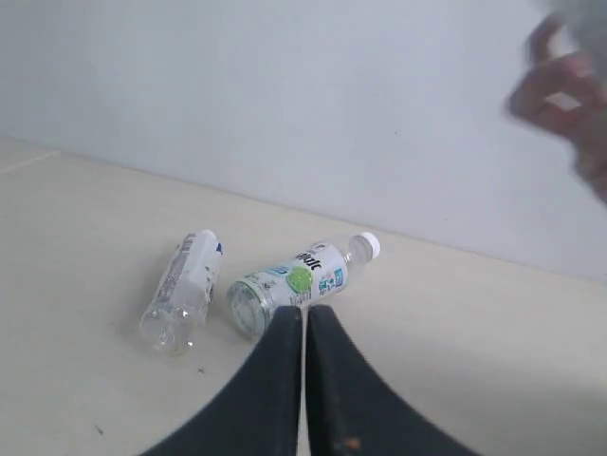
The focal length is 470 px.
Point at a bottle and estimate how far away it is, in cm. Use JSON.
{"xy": [321, 271], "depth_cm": 56.3}
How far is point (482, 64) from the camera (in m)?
0.610
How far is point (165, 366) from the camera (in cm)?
50.0
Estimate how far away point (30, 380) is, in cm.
48.0
